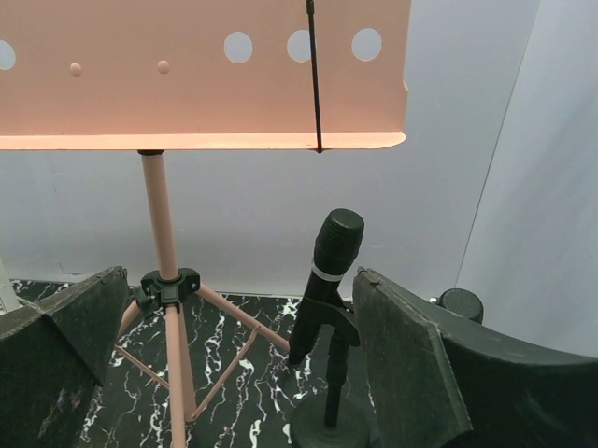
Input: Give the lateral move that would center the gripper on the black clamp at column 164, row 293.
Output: Left 8.5 centimeters
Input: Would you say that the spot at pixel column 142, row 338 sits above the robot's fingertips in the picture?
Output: No
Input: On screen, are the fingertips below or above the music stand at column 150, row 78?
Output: Below
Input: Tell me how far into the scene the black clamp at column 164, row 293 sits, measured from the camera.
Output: 41.2 centimeters
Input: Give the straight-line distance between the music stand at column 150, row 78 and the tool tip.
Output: 19.4 centimeters
